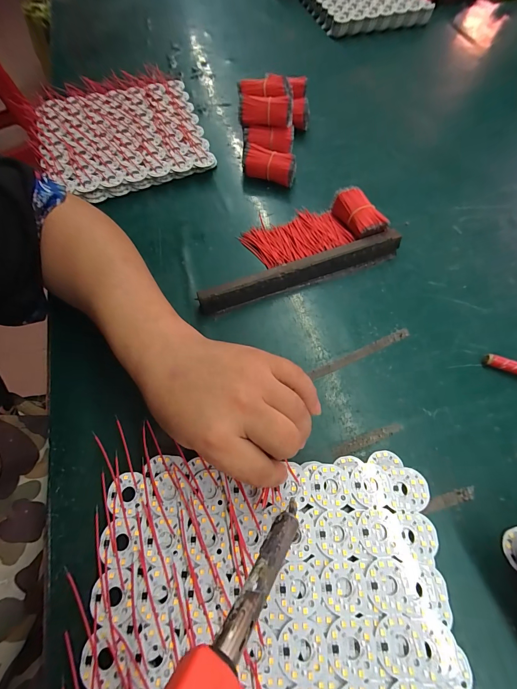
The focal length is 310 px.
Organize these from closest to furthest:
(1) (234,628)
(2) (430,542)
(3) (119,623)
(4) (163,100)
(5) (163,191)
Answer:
1. (1) (234,628)
2. (3) (119,623)
3. (2) (430,542)
4. (5) (163,191)
5. (4) (163,100)

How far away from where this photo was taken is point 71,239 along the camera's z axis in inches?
10.48

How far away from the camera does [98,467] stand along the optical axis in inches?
10.15

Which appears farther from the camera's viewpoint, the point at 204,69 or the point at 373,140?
the point at 204,69

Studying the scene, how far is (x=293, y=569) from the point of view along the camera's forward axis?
0.695ft

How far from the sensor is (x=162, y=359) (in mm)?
210

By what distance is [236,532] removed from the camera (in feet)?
0.726

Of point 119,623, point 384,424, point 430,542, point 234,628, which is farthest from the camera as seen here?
point 384,424

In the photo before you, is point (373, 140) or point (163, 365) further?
point (373, 140)

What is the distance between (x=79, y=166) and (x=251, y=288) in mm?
309

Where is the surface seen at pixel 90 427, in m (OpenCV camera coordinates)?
(-0.151, 0.074, 0.276)

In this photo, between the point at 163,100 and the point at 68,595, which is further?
the point at 163,100

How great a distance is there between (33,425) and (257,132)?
44.3 cm

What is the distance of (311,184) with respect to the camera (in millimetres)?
425

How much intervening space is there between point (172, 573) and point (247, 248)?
0.318 metres

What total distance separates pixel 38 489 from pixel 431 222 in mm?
495

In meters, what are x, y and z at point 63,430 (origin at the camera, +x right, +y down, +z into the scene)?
(-0.174, 0.077, 0.276)

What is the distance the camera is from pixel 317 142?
47.0 cm

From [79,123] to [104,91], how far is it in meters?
0.085

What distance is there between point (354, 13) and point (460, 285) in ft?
2.178

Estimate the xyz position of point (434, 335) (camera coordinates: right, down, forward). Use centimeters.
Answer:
(18.0, -0.9, 31.5)

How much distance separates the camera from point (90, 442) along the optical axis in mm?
270

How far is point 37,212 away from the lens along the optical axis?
0.258m
